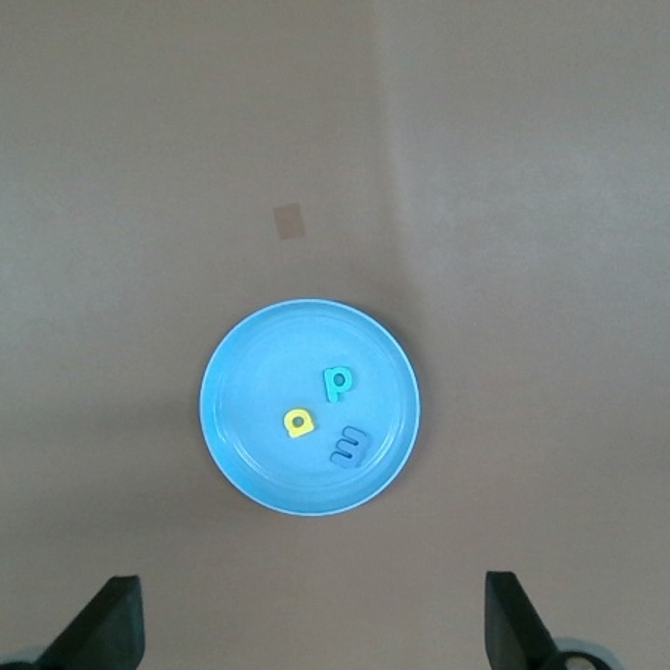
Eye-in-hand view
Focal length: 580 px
Operator: Along the line the hand is pointing, how far ahead of the fingertips does the blue plate at pixel <254, 373> lie? A rough figure will do.
Robot: ~0.37 m
Operator: Align with the blue plate at pixel <254, 373>: left or right?
Robot: Left
Operator: Which direction, up or down in its own view, must the hand go to point right at the blue plate at pixel <254, 373>?
Robot: Up
